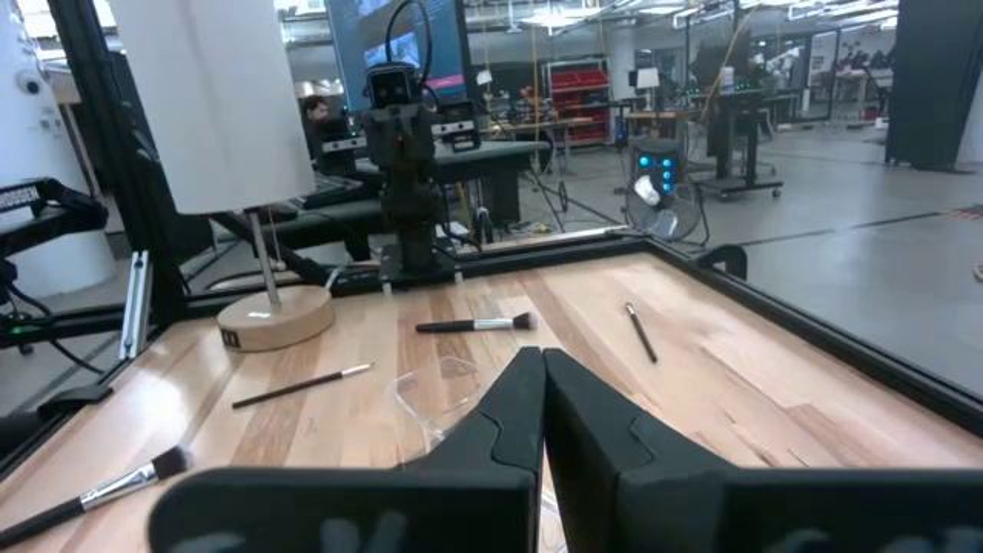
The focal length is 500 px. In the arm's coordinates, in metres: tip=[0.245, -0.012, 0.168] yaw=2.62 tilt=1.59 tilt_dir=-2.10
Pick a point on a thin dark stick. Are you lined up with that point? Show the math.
Thin dark stick: at (340, 375)
Spot straight below the gripper: below the picture
Offset right in the picture ≈ -0.178 m
Offset up in the picture ≈ 0.351 m
Picture right, in the arm's axes = (cos(yaw), sin(yaw)) = (cos(2.62), sin(2.62)) = (-0.867, 0.498)
Picture up, in the arm's axes = (-sin(yaw), cos(yaw)) = (-0.498, -0.867)
Move = offset right * picture right + offset up * picture up = -0.178 * (-0.867, 0.498) + 0.351 * (-0.498, -0.867) = (-0.020, -0.393) m
Goal = tip + move = (0.245, -0.012) + (-0.020, -0.393) = (0.225, -0.405) m
Distance to move = sqrt((-0.020)^2 + (-0.393)^2) = 0.394 m
Lined up (within 0.02 m)? 0.394 >= 0.02, so no
